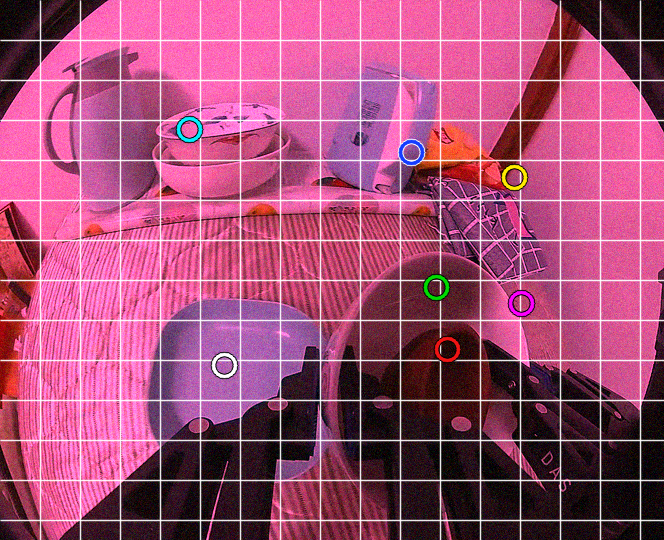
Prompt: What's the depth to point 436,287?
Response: About 0.127m.

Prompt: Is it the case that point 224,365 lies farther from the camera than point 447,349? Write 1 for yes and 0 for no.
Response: 1

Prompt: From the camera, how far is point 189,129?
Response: About 0.295m.

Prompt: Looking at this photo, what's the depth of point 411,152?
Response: About 0.273m.

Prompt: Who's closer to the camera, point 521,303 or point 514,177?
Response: Point 521,303.

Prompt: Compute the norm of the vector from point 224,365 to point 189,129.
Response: About 0.349m.

